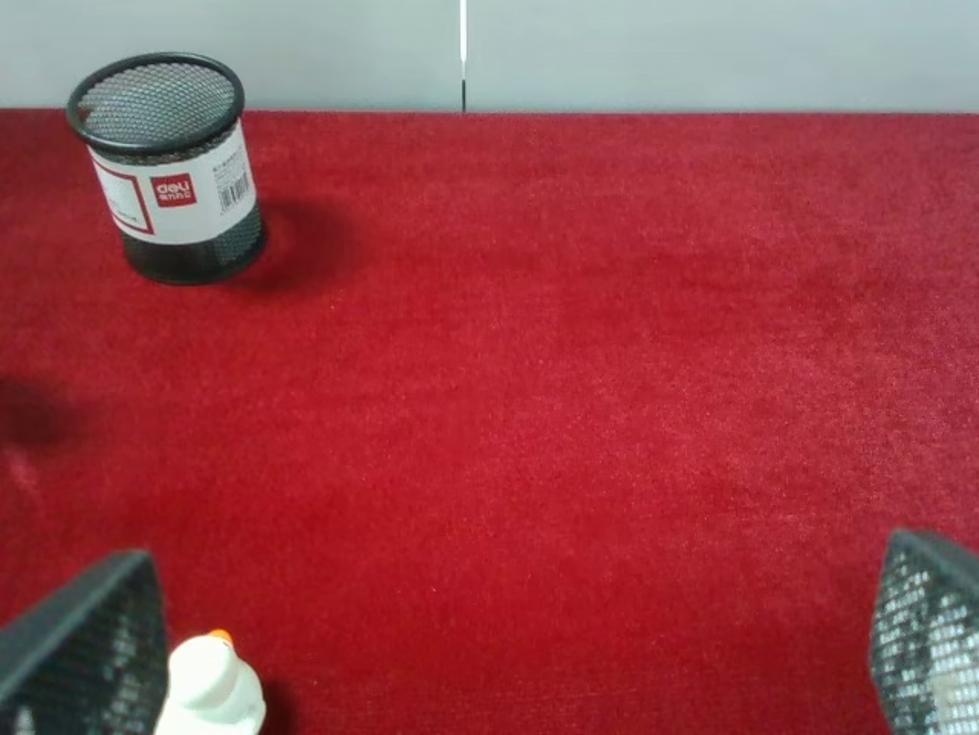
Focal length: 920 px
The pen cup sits 483 millimeters from the camera.
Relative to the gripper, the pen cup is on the left.
